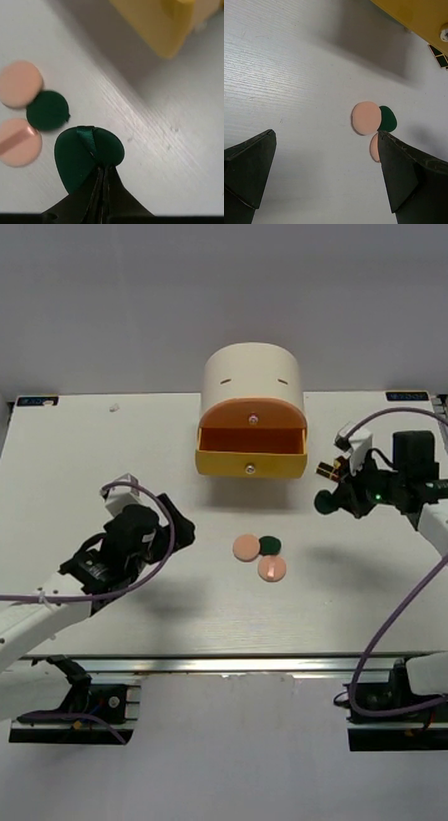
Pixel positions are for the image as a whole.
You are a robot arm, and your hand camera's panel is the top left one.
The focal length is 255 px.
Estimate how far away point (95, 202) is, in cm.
9.2
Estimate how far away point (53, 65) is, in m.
0.317
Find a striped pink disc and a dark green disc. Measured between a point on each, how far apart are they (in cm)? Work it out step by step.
Striped pink disc: at (15, 142), depth ≈ 30.3 cm
Dark green disc: at (47, 111), depth ≈ 30.5 cm
Offset in the image plane ≈ 5.3 cm
Depth offset = 30.5 − 30.3 = 0.2 cm
Distance = √(offset in the image plane² + depth offset²) = √(5.3² + 0.2²) = 5.3 cm
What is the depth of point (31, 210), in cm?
30.5
